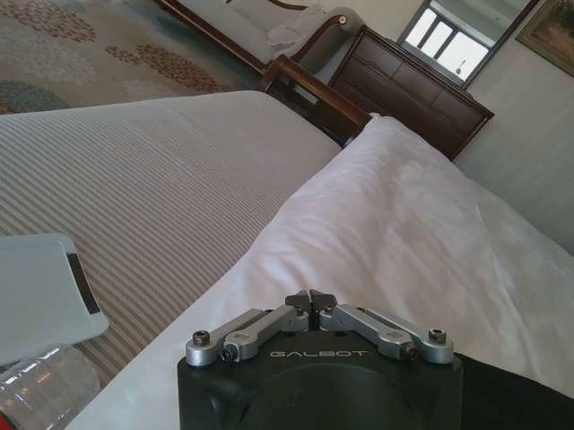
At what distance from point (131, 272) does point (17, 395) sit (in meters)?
0.199

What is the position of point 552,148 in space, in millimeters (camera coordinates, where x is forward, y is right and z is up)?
(2877, 2173, 581)

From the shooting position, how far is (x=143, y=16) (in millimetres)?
2925

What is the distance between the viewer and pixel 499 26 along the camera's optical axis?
8.809 ft

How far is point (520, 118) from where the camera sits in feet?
9.449

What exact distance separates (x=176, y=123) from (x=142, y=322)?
528 millimetres

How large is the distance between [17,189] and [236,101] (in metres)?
0.801

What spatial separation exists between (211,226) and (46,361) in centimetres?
34.0

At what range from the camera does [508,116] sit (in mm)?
2901

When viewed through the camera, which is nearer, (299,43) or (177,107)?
(177,107)

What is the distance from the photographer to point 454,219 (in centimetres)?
71.8

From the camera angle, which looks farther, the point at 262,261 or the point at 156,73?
the point at 156,73

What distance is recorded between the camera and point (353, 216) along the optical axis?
1.582 ft

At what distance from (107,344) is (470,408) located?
1.147 ft

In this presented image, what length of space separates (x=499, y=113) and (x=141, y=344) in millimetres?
3339

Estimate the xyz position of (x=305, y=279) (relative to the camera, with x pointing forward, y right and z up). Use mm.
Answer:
(330, 16, -57)

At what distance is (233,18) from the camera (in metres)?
2.802

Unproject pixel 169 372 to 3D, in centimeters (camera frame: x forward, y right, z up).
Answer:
(23.2, -7.8, -10.1)

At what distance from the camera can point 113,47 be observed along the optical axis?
212.0 cm

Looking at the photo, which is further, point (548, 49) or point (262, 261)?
point (548, 49)

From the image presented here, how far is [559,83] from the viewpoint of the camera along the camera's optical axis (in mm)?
2719

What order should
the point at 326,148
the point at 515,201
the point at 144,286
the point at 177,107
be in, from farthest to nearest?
the point at 515,201 > the point at 326,148 > the point at 177,107 > the point at 144,286

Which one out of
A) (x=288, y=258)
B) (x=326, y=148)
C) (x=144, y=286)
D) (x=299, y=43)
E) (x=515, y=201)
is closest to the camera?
(x=288, y=258)
